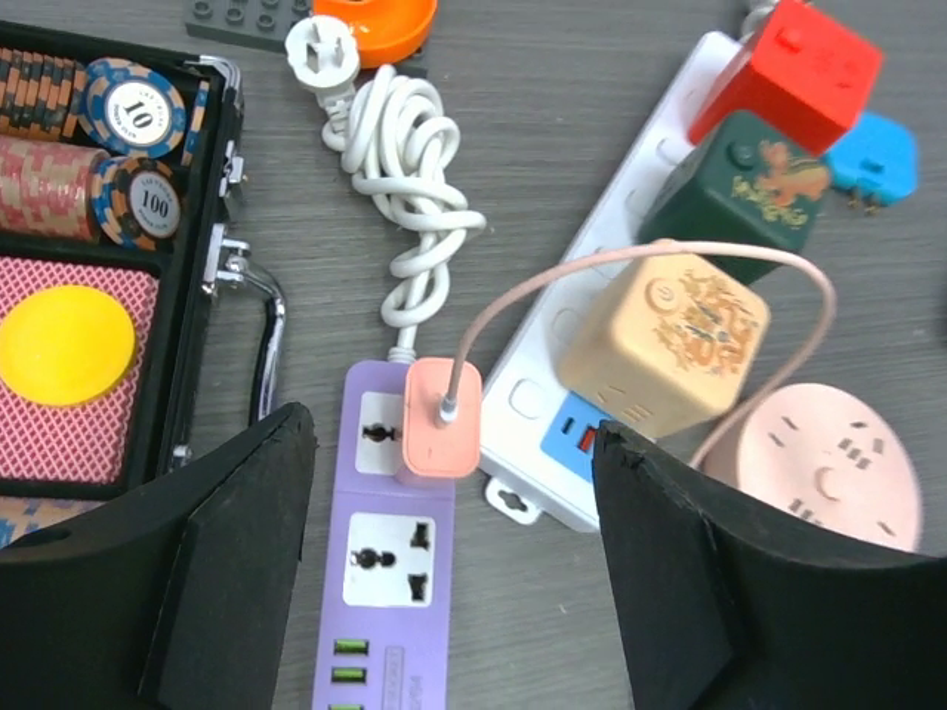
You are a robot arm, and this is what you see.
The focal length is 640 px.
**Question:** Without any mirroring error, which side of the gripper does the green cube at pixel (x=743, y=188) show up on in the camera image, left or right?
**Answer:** right

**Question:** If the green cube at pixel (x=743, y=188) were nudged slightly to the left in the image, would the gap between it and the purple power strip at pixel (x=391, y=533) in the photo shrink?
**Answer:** yes

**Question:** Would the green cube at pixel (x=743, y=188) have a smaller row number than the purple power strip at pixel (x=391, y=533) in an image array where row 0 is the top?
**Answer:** yes

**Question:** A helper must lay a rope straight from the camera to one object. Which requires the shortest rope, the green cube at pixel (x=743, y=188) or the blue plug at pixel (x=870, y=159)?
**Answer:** the green cube

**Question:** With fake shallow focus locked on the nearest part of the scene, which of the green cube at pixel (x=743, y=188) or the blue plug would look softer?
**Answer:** the blue plug

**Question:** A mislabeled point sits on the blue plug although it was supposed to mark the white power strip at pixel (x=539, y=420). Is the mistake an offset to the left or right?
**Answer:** right

